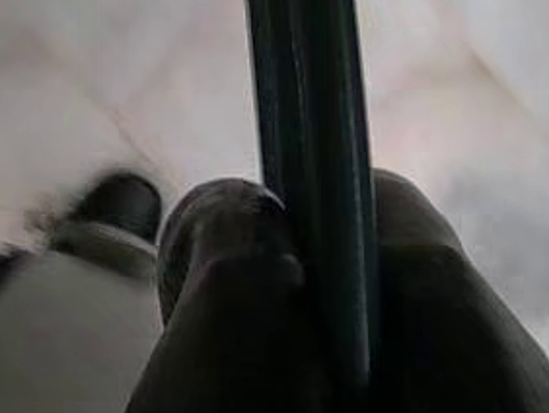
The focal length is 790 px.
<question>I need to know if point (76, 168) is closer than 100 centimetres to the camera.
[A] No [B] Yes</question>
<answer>[B]</answer>
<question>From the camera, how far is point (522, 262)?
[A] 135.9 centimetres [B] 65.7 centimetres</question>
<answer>[B]</answer>
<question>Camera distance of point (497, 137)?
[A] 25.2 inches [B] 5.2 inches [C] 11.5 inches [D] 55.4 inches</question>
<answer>[A]</answer>
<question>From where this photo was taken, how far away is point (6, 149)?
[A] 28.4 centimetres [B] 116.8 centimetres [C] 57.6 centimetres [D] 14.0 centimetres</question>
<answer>[C]</answer>
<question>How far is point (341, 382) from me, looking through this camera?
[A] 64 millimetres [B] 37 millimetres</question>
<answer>[A]</answer>
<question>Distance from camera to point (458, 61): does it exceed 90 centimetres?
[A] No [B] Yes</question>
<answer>[A]</answer>
